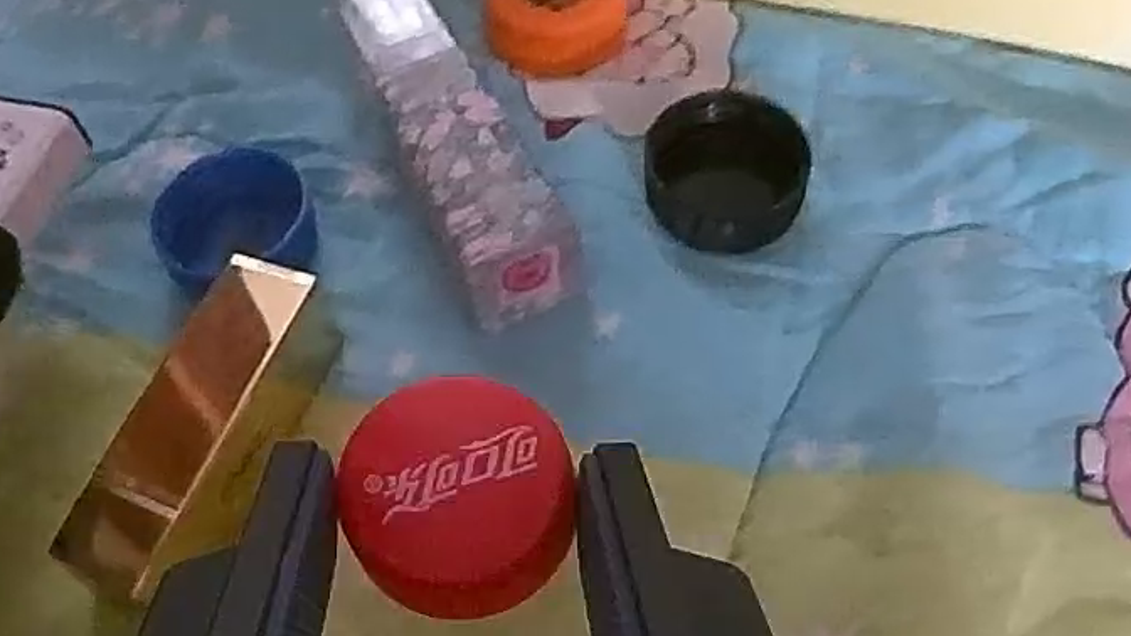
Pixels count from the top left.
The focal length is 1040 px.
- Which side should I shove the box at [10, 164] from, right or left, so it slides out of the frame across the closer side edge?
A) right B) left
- A
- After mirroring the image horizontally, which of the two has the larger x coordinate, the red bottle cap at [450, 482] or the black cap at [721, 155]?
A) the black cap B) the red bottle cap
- B
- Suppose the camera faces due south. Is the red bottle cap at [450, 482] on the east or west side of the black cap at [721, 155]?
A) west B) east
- B
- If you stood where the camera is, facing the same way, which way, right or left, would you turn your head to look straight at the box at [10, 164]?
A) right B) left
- B
